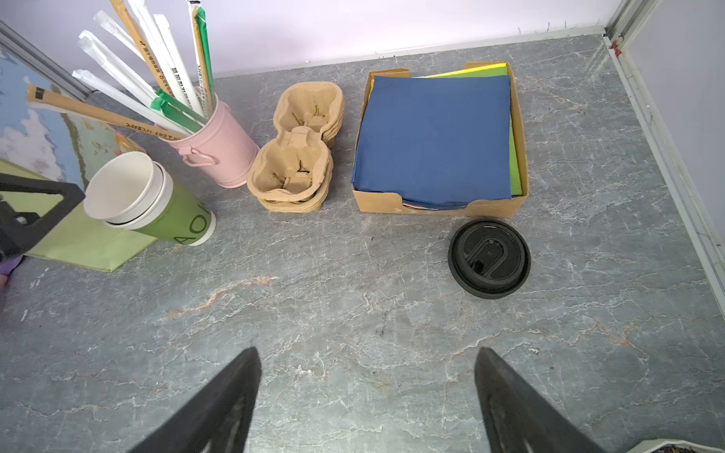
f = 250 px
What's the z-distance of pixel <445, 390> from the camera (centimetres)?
Roughly 27.7 cm.
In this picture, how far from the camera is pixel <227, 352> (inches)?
Roughly 13.0 in.
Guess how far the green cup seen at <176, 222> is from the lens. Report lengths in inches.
Roughly 13.2 in.
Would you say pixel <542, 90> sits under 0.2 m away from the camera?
No.
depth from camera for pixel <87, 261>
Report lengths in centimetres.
Roughly 37.3 cm.
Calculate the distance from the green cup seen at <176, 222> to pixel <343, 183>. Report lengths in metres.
Roughly 0.232 m.
